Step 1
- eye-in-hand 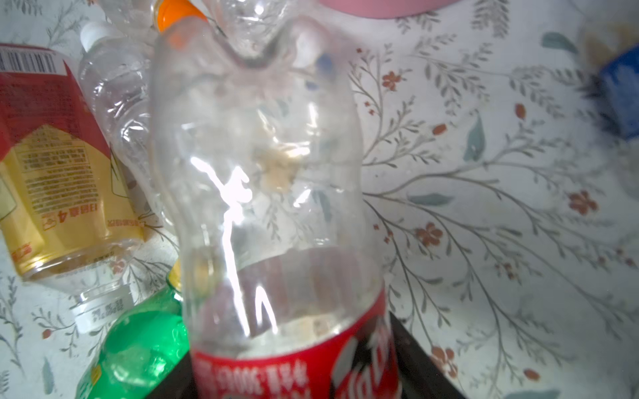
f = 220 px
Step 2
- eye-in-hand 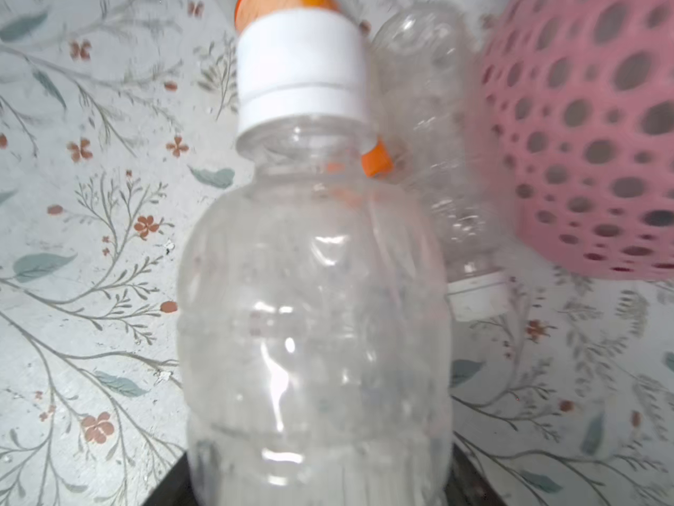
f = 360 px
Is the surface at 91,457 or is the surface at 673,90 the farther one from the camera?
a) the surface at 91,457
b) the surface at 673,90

a

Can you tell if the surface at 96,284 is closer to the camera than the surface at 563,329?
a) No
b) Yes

b

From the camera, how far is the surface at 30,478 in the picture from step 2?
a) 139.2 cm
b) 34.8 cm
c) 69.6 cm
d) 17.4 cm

d

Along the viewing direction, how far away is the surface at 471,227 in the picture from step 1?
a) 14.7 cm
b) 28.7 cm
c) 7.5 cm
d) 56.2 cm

a

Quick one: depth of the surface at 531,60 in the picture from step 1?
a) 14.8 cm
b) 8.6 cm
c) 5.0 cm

a

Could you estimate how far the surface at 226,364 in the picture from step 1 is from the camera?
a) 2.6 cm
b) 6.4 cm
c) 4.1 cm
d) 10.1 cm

b

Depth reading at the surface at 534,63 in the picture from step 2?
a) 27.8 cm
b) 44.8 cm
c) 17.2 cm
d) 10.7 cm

c

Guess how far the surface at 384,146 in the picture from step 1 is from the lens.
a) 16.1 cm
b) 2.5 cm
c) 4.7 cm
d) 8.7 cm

a

